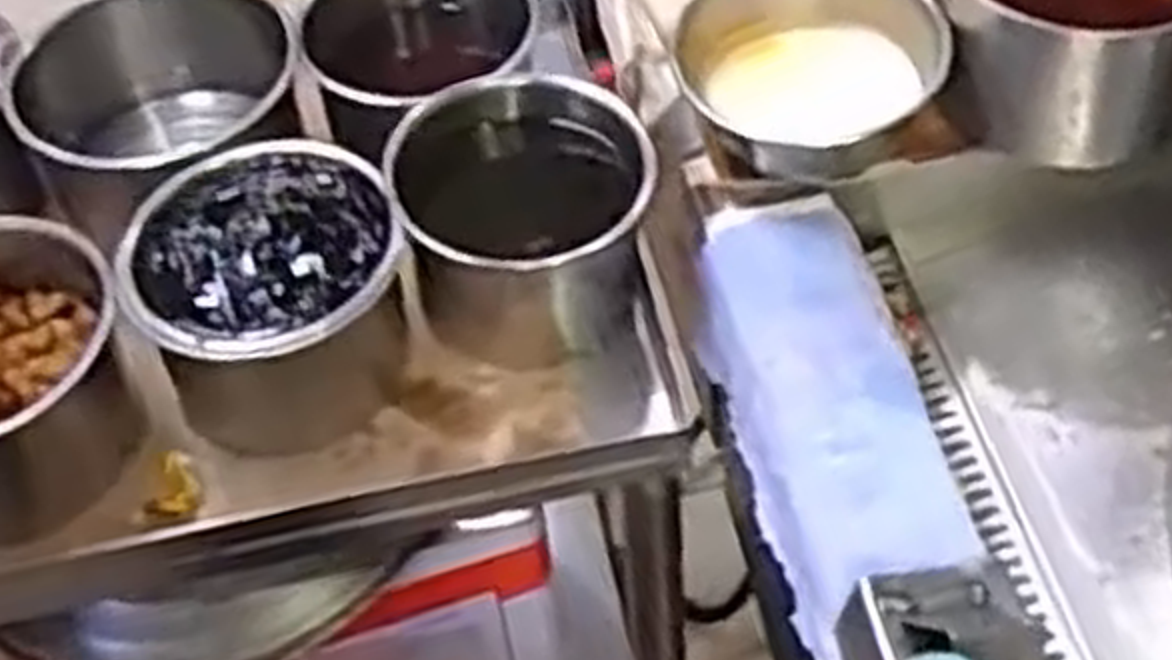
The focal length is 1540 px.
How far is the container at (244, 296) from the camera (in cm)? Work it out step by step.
Edge pixels: (260, 142), (260, 457)
True size ≈ 18.3 cm
Size in the image = 457 − 142 = 315 px
Depth = focal length × true size ÷ size in the image = 1540 × 18.3 ÷ 315 = 89.5 cm
